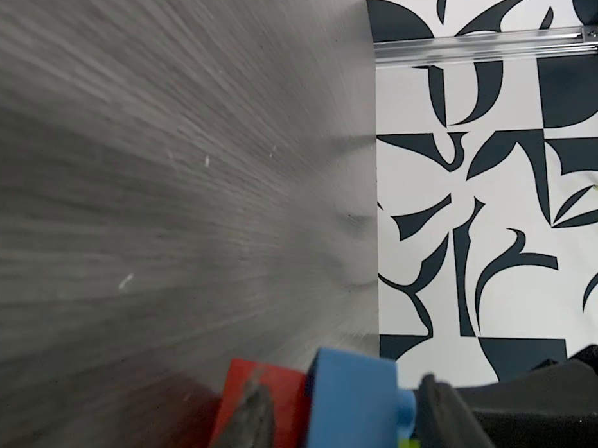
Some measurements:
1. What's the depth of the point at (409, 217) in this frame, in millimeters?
about 748 mm
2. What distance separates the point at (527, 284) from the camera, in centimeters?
about 68.2 cm
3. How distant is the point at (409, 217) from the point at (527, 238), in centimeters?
about 19.6 cm
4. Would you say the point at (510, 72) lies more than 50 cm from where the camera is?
yes
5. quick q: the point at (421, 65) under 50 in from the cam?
yes
